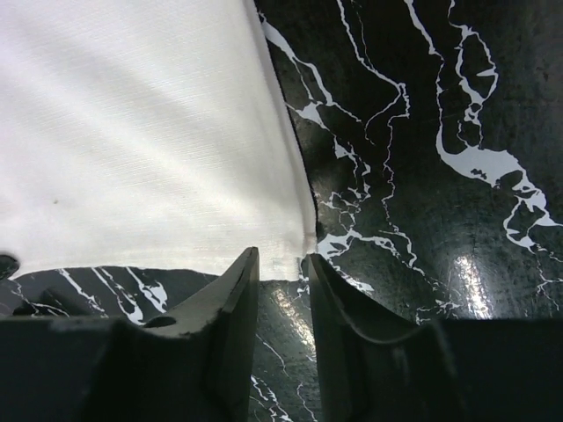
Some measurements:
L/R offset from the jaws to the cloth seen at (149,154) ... 6.6 centimetres left.
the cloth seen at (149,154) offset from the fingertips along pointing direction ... 5.3 centimetres.
